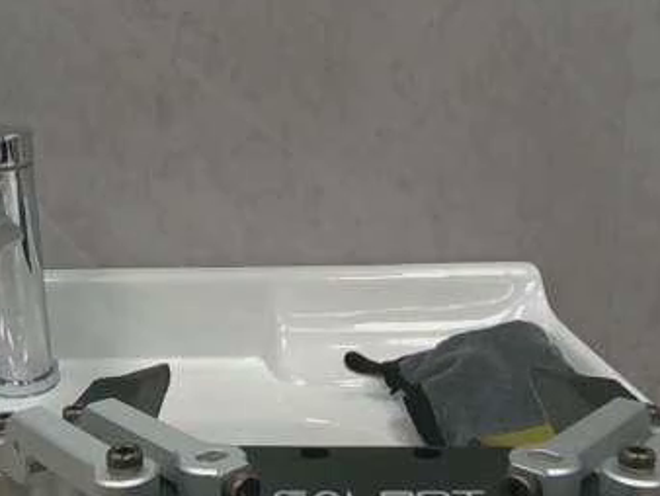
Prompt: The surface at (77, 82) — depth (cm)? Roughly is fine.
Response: It's roughly 58 centimeters from the lens.

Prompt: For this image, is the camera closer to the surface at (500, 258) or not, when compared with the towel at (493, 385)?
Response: Nope

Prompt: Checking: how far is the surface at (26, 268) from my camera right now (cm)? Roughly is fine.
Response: Estimated at 53 centimeters.

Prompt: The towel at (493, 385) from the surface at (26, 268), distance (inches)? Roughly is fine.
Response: Somewhere around 13 inches.

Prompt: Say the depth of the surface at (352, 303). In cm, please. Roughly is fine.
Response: The camera is 61 centimeters from the surface at (352, 303).

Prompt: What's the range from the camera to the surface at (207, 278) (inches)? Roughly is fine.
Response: Its depth is about 24 inches.

